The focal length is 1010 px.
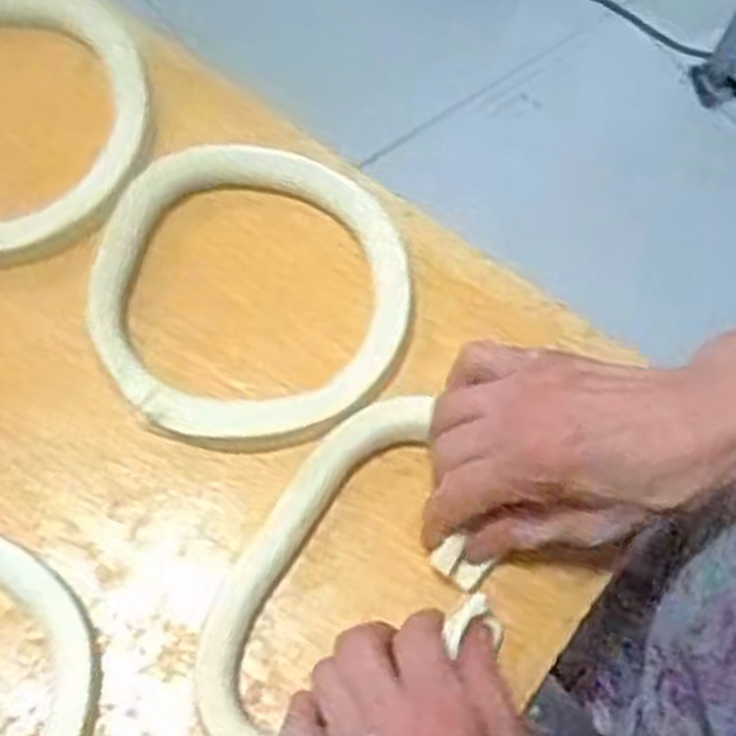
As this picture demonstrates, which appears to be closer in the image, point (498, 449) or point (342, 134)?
point (498, 449)

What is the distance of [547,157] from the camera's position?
1.732m

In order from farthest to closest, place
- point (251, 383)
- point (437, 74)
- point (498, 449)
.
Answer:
point (437, 74) → point (251, 383) → point (498, 449)

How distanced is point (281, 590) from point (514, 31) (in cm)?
142.9

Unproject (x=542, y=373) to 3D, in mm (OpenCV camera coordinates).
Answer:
(72, 2, 418)

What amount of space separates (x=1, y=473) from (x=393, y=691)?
0.701 feet

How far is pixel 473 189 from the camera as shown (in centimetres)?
177.5

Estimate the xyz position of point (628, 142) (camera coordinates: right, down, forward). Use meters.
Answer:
(0.426, -0.367, 1.684)

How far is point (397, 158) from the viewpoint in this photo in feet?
5.762

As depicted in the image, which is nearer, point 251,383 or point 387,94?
point 251,383

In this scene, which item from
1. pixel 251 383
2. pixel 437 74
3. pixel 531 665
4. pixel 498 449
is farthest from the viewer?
pixel 437 74

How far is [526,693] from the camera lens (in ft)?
1.450

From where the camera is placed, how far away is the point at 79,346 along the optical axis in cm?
48.8

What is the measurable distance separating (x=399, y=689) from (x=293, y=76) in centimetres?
150.4

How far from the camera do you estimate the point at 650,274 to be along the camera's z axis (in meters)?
1.765

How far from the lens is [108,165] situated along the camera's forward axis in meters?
0.514

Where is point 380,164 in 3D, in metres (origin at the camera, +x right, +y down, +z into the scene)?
(0.021, -0.349, 1.755)

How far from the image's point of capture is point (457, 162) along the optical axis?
175.7 centimetres

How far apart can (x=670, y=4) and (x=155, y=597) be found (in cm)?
147.8

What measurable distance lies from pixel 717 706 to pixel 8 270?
0.391 m

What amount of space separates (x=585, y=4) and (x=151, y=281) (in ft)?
4.502

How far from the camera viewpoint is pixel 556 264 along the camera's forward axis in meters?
1.802

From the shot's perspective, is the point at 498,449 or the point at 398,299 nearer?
the point at 498,449
